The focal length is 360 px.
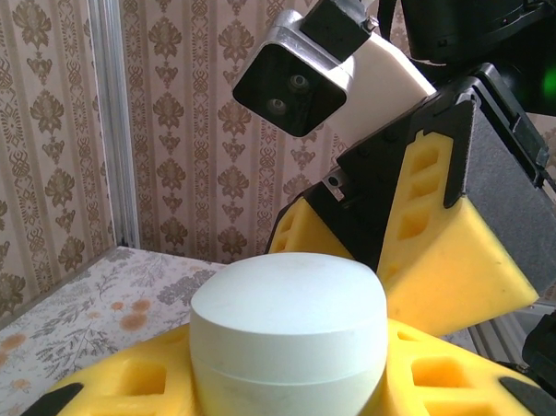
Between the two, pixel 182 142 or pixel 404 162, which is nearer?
pixel 404 162

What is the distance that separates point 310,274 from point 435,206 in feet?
0.144

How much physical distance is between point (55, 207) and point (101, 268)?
0.465 feet

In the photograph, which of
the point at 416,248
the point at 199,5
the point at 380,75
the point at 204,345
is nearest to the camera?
the point at 204,345

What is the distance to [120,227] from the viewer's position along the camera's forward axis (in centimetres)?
82.5

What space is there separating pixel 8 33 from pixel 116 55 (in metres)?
0.194

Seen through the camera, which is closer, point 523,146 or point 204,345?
point 204,345

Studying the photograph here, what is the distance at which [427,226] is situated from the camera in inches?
3.69

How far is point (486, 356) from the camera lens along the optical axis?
1.757ft

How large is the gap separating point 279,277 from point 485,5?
0.170 m

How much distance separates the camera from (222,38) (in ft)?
2.154

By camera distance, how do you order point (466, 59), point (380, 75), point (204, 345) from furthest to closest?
point (466, 59), point (380, 75), point (204, 345)

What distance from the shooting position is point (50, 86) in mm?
604

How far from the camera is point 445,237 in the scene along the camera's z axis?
0.286ft

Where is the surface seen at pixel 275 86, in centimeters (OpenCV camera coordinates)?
(-0.1, -5.1, 15.0)

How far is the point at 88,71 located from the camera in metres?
0.683

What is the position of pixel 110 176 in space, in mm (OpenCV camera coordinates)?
(-363, -69, 779)

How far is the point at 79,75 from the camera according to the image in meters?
0.662

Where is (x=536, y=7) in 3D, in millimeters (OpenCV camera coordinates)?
(125, -97, 172)

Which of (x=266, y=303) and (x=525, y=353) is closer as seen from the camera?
(x=266, y=303)

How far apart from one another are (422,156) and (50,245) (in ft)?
2.333

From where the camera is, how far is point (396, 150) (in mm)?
151

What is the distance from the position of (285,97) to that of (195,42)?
600mm
